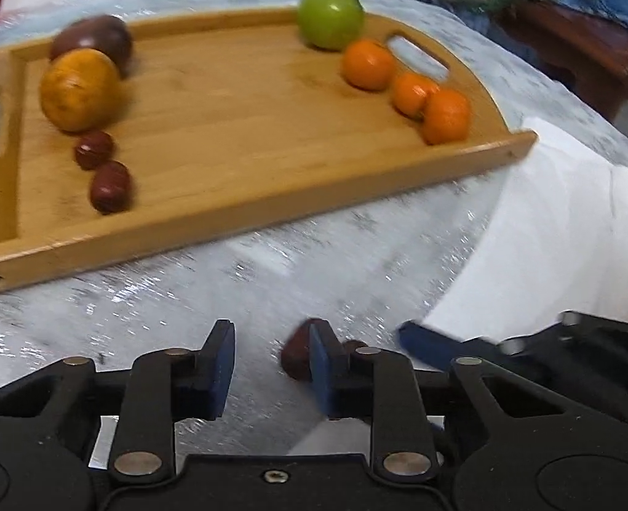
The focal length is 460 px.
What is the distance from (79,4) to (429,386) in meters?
0.520

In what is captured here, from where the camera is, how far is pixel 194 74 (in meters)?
0.321

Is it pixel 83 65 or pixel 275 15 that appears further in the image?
pixel 275 15

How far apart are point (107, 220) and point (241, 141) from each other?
109mm

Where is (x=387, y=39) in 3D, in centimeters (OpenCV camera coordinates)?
(7.1, -19.7, 38.7)

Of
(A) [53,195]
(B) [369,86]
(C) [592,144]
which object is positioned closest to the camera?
(A) [53,195]

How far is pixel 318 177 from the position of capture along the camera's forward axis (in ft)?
0.754

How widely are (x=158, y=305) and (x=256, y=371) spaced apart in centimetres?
5.4

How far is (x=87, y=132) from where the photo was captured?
25.5cm

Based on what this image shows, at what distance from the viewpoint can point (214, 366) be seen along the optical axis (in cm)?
10.3

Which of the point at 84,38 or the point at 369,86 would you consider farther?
the point at 369,86

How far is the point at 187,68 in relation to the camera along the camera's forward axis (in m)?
0.325

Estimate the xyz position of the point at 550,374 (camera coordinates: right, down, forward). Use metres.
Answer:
(0.085, 0.044, 0.145)

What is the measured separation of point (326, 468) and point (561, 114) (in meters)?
0.468

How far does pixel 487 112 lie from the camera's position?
0.309 meters

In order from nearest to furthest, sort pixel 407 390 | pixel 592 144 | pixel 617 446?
pixel 617 446 < pixel 407 390 < pixel 592 144

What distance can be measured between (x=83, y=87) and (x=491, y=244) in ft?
0.844

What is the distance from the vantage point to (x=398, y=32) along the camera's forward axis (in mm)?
380

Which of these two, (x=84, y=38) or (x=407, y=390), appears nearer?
(x=407, y=390)

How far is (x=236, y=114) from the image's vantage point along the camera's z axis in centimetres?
29.0

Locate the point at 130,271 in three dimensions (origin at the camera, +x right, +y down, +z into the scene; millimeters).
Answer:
(-88, 8, 208)

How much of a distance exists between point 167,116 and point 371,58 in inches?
6.07

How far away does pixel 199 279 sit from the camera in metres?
0.214
